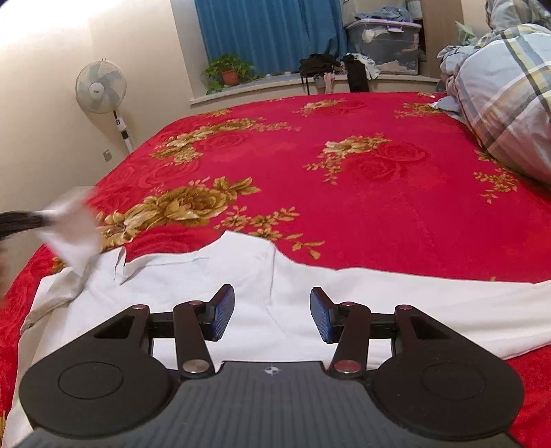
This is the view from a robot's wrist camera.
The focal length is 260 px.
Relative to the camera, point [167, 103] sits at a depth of 1.78 m.
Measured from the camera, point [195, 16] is 1.74 m away.
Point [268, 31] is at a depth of 1.89 m.
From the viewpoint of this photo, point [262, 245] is 0.37 m away.
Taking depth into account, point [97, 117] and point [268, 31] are 1.71 m apart.
